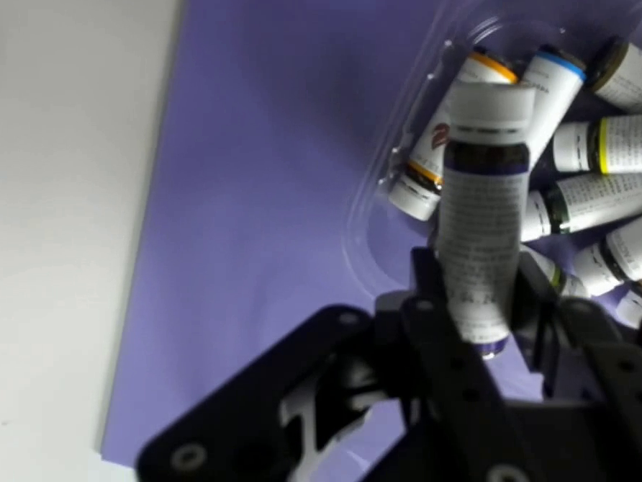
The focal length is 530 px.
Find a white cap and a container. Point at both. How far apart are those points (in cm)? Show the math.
White cap: pixel (568, 140), depth ≈ 23.1 cm
Container: pixel (514, 7), depth ≈ 23.6 cm
Offset in the image plane ≈ 6.4 cm
Depth offset = 23.6 - 23.1 = 0.5 cm
Total distance = √(offset in the image plane² + depth offset²) = √(6.4² + 0.5²) = 6.4 cm
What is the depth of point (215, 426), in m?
0.087
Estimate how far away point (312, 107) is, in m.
0.252
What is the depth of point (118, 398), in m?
0.301
